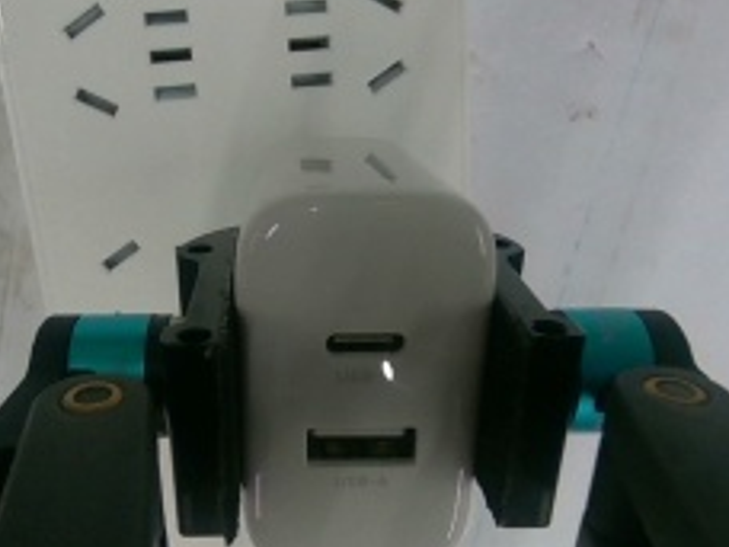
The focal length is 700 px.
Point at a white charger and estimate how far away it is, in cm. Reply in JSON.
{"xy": [362, 375], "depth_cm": 7.7}
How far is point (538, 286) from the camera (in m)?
0.179
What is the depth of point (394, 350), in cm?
7.7
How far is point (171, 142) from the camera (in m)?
0.129
